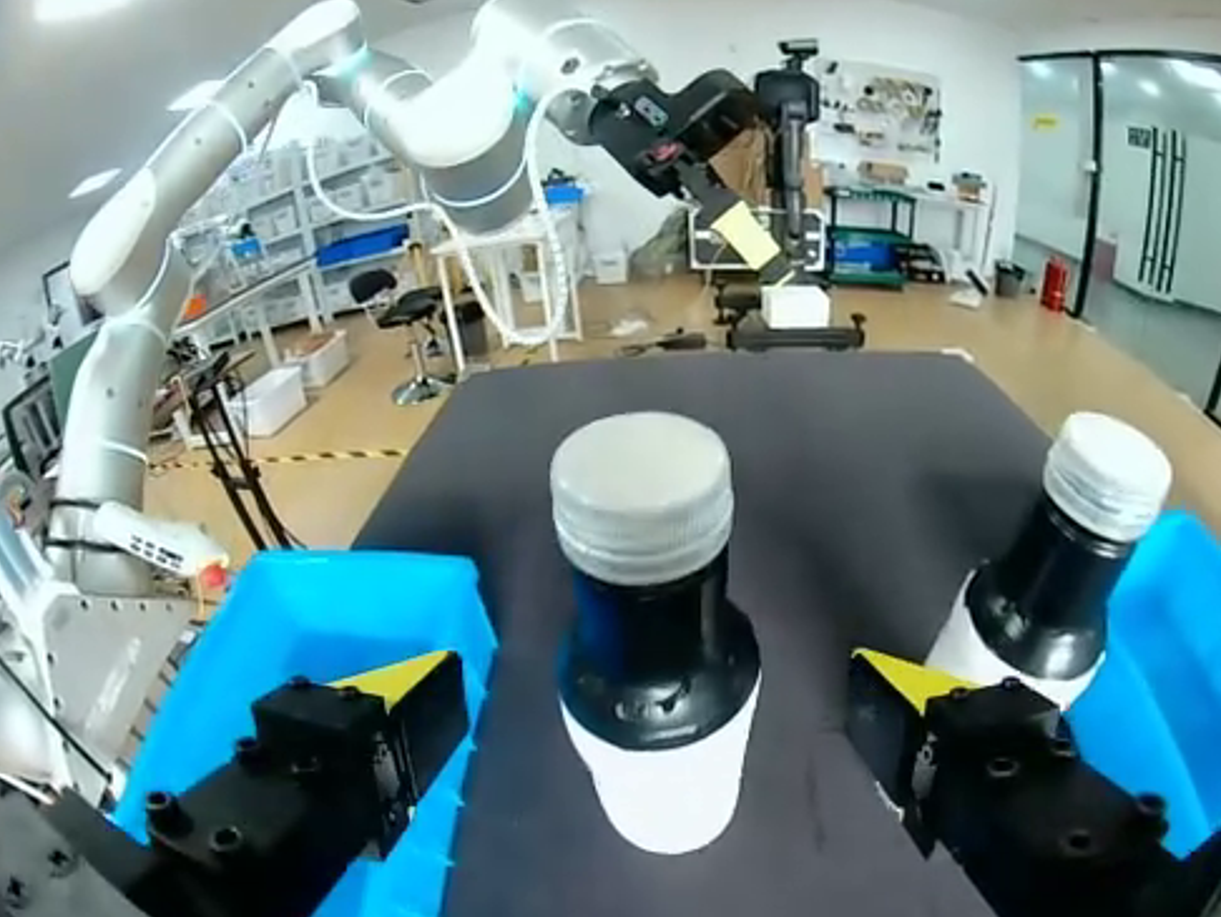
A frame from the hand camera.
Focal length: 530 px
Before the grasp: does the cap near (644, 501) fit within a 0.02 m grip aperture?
No.
